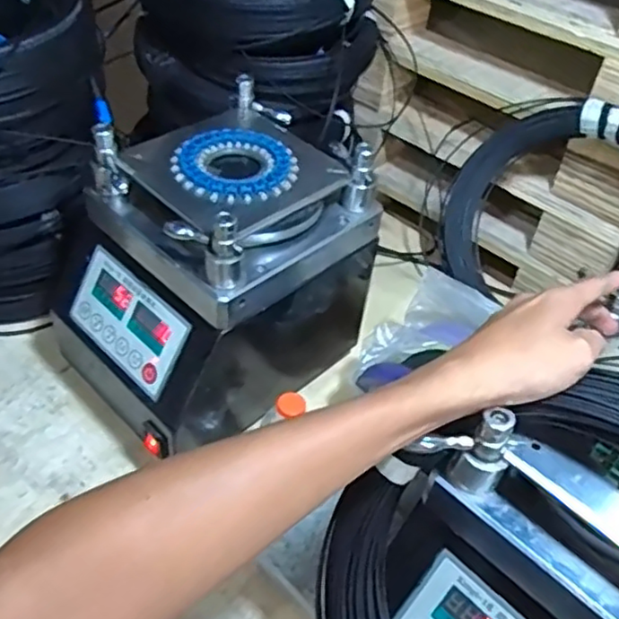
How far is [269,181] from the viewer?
60.1cm

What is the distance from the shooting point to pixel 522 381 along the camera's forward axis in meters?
0.39

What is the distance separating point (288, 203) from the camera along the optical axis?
593 millimetres

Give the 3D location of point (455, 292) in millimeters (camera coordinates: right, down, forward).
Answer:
(163, -20, 722)

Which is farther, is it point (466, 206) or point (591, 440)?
point (466, 206)

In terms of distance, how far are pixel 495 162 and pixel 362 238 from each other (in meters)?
0.32

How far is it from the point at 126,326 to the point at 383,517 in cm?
31.7

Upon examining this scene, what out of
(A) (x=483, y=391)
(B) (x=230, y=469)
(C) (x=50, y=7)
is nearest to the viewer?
(B) (x=230, y=469)

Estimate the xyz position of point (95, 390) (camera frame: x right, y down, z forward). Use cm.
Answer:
(-25.7, 9.7, 77.6)

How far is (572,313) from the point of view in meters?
0.43

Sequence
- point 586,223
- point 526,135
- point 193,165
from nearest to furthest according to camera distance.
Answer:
1. point 193,165
2. point 526,135
3. point 586,223

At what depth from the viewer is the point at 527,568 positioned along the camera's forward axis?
463 millimetres

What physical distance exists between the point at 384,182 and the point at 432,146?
16.5 centimetres

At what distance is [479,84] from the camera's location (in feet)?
3.22

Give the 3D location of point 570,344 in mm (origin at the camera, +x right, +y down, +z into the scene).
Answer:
(162, 22, 403)

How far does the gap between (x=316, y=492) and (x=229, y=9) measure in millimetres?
639

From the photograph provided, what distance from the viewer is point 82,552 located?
0.990ft

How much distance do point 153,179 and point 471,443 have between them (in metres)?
0.41

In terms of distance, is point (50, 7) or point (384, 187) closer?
point (50, 7)

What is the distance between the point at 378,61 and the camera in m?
1.05

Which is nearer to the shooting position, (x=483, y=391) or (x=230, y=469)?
(x=230, y=469)

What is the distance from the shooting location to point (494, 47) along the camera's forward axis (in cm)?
102.6

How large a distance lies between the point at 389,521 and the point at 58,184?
1.653ft
